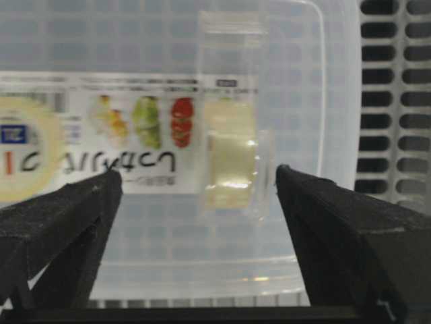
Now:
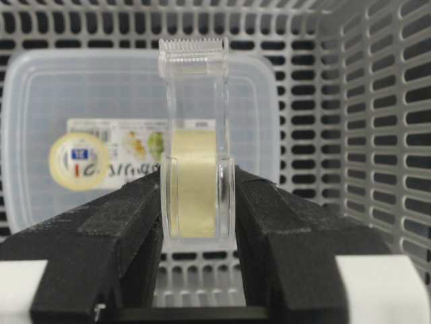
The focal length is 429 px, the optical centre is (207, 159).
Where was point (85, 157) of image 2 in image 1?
[23, 140]
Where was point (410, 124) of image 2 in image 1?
out of view
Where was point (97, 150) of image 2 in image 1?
[43, 128]
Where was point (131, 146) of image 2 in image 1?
[103, 120]
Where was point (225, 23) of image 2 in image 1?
out of view
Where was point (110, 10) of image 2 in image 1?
out of view
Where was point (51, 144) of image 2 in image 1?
out of view
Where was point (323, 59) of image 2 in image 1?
out of view
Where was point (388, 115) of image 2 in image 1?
out of view
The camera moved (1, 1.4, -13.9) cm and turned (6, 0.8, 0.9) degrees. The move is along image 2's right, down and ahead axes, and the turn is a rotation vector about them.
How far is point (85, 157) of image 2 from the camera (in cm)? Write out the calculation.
Match in image 1: (23, 140)
Lens distortion: small
With the camera's turn undone = (23, 140) rotated by (-6, -0.8, -0.9) degrees = (16, 188)
Shift in x = 16 - 85 = -69 px
Pixels from centre = 16 - 207 = -191 px
Depth = (focal length * move right - pixels from centre * move ahead) / shift = (429 * 1 - (-191) * (-13.9)) / (-69) = (429 - 2654.9) / (-69) = -2225.9 / (-69) = 32.3 cm
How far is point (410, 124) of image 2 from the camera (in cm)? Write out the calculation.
Match in image 1: out of view, so can't triangulate
Depth ~ 31.9 cm
